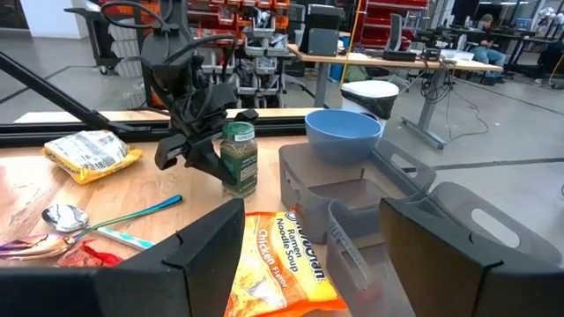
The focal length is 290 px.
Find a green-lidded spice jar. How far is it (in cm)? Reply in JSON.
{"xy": [240, 149], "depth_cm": 39.7}
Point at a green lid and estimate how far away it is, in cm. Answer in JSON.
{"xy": [238, 130], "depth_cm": 40.1}
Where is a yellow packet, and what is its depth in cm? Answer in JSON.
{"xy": [89, 153], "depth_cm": 45.4}
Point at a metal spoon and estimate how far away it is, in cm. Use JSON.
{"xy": [46, 246], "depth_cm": 31.3}
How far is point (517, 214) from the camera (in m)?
1.851
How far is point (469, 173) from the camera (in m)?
2.305
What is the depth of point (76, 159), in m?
0.436
